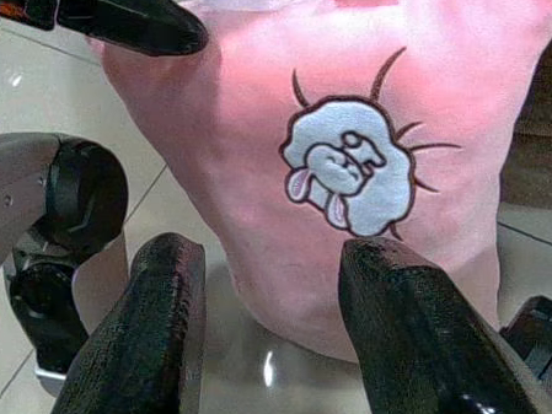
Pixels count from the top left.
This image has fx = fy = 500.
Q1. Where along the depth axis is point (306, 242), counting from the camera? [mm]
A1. approximately 321 mm

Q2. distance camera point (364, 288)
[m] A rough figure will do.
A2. approximately 0.09 m

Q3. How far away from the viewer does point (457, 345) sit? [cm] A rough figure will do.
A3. approximately 6 cm

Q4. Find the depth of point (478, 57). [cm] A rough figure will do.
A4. approximately 23 cm

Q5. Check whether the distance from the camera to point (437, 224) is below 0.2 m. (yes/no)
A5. no

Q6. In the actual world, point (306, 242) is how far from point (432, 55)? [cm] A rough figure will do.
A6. approximately 14 cm

